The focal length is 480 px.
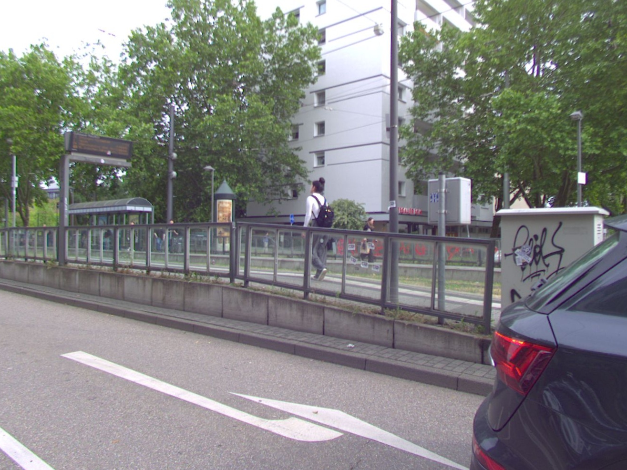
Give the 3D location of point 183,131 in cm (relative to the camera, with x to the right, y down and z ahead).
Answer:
(-1034, -801, 3752)

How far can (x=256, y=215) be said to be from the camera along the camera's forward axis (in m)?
48.8

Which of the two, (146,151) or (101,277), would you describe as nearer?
(101,277)

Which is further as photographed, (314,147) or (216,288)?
(314,147)

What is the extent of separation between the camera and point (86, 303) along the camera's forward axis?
8.99 m

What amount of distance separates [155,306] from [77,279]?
10.6ft

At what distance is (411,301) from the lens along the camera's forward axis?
6160 millimetres

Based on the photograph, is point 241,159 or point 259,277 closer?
point 259,277

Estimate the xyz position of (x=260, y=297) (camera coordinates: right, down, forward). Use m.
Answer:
(-0.75, 0.85, 6.68)

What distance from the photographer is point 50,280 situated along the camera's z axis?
446 inches

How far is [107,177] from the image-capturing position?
35.8m

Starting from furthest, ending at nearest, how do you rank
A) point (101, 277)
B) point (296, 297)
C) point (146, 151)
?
point (146, 151), point (101, 277), point (296, 297)

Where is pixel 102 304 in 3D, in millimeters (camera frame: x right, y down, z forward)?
(-3929, 1265, 8772)

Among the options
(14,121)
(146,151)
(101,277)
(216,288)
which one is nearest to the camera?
(216,288)

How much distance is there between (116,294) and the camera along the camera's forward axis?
30.6ft

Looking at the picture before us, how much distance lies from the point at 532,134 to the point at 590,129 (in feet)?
8.87

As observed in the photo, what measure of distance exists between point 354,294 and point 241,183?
3245 centimetres

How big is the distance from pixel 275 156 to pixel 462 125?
15.9 meters

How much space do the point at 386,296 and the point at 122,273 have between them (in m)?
5.59

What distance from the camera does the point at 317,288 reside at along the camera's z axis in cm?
631

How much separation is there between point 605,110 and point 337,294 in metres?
26.1

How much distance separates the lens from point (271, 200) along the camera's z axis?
47493mm

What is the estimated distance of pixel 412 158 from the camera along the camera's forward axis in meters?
34.3
